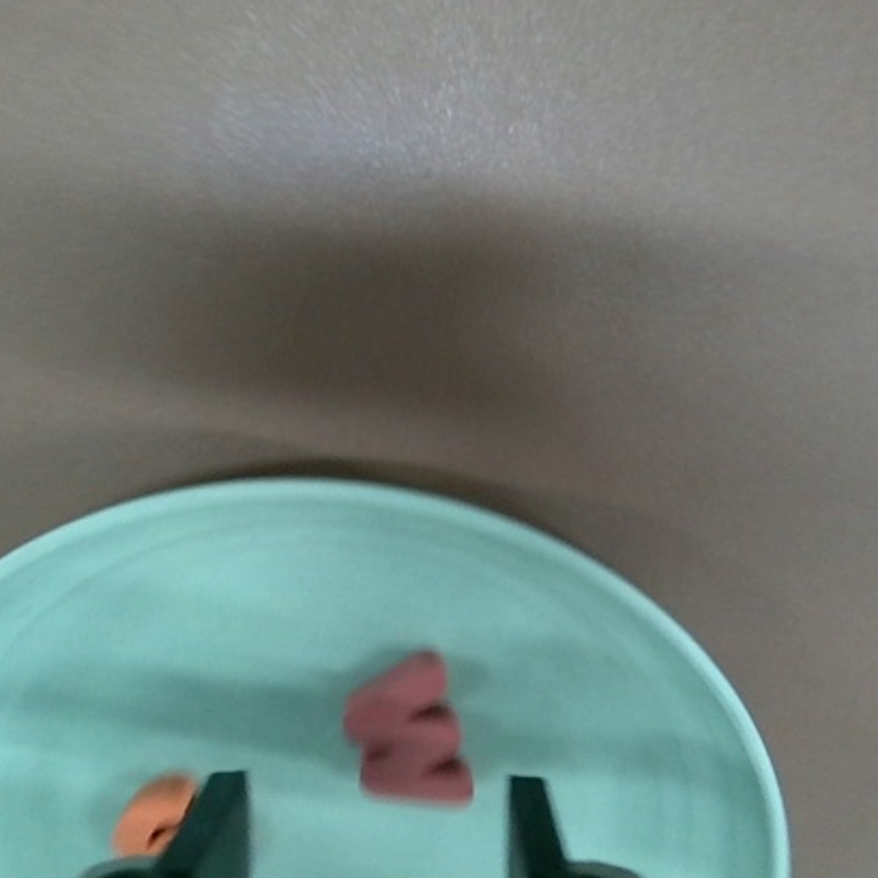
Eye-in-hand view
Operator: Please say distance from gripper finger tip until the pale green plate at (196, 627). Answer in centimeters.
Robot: 5.6 cm
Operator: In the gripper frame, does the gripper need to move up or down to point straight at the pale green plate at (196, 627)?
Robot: up
